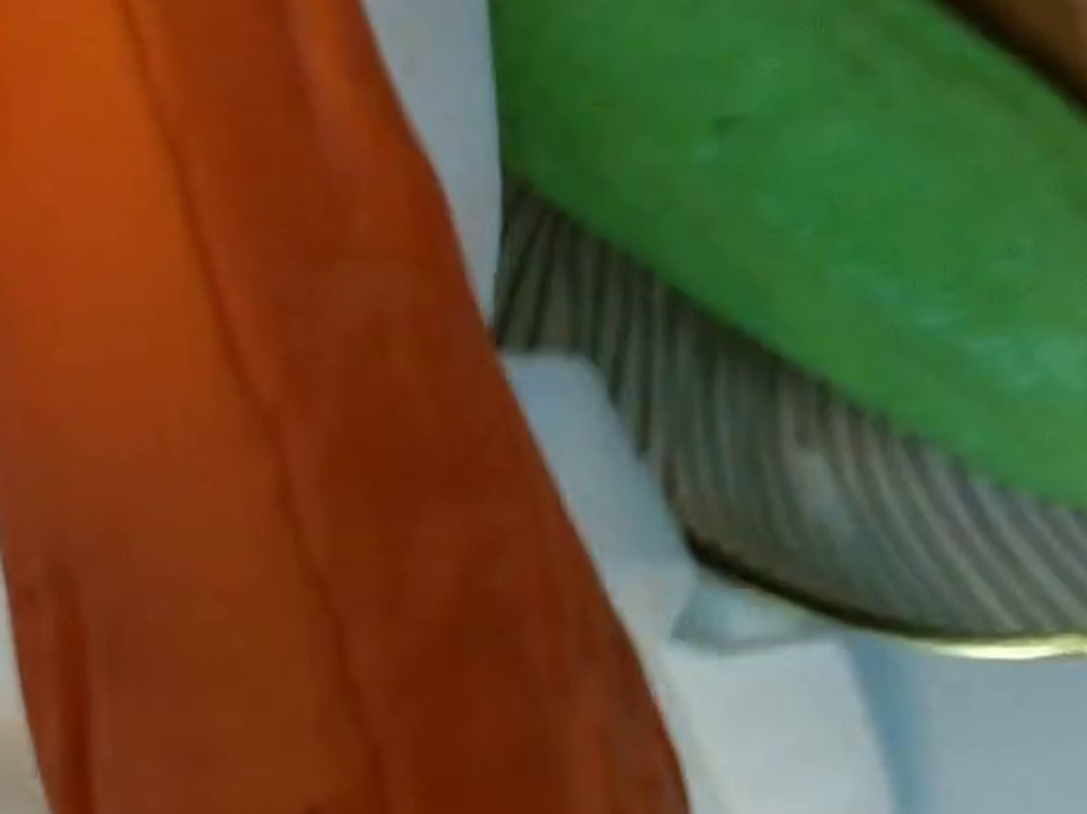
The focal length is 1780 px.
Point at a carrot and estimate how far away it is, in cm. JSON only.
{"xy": [291, 556], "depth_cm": 9.6}
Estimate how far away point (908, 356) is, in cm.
23.7
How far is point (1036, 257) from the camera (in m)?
0.229
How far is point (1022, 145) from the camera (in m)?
0.227
